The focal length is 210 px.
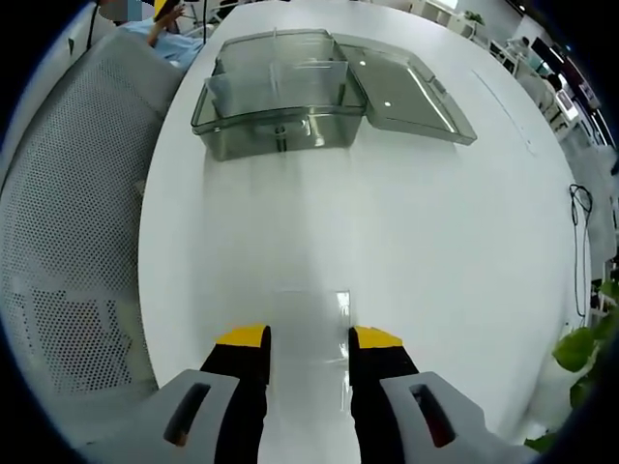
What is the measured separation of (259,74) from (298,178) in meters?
0.089

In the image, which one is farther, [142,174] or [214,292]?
[142,174]

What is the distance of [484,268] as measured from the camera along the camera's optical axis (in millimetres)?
130

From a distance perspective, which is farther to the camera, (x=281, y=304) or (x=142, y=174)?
(x=142, y=174)

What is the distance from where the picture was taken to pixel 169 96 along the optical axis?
0.596ft

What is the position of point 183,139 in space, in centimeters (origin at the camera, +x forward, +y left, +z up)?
(15.3, 12.2, 9.3)

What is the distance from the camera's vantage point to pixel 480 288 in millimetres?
126

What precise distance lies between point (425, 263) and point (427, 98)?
167 millimetres

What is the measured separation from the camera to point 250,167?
0.145 m

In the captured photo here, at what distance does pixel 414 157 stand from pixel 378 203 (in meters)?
0.062

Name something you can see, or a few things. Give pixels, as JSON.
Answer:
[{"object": "box", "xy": [280, 98]}, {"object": "mesh chair", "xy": [78, 221]}]

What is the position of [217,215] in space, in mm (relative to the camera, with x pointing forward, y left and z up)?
(136, 67, 15)

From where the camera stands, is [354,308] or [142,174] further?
[142,174]

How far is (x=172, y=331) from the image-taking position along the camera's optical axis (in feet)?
0.377

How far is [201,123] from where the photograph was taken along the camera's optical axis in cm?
10.9

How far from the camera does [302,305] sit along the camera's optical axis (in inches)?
4.86

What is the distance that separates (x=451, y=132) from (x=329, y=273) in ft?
0.488

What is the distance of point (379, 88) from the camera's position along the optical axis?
141 mm
